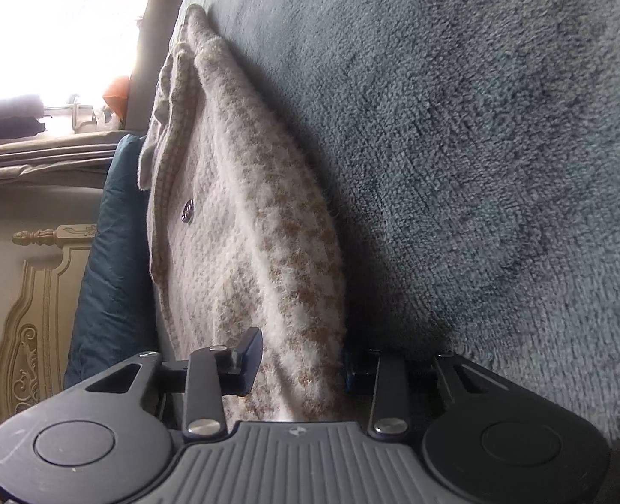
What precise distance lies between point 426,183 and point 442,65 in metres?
0.043

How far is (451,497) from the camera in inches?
1.42

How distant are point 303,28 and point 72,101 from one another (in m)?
2.783

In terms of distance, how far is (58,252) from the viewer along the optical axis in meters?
1.350

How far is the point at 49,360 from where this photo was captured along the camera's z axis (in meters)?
1.027

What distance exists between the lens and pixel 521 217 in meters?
0.074

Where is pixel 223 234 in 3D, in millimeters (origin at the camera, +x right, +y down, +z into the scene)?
(-70, -14, 253)

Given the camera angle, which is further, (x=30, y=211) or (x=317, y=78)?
(x=30, y=211)

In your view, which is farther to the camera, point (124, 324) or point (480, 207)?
point (124, 324)

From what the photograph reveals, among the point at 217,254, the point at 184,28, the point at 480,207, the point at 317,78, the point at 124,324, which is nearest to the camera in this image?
the point at 480,207

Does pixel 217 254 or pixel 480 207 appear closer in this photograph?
pixel 480 207

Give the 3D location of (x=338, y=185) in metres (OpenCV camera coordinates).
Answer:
(0.013, -0.031, 0.146)

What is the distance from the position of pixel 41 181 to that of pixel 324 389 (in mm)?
2133

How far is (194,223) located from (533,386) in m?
0.318

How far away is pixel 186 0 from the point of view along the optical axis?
581mm

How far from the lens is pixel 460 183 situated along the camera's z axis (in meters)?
0.093

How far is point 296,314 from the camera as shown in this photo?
103 mm

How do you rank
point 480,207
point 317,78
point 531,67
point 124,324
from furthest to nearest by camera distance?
1. point 124,324
2. point 317,78
3. point 480,207
4. point 531,67

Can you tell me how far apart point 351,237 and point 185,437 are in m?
0.108

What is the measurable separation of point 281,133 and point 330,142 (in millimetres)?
34

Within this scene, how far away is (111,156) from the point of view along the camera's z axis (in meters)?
1.502

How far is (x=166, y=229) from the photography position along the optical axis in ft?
1.464

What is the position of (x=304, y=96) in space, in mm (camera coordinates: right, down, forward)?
(-3, -86, 163)
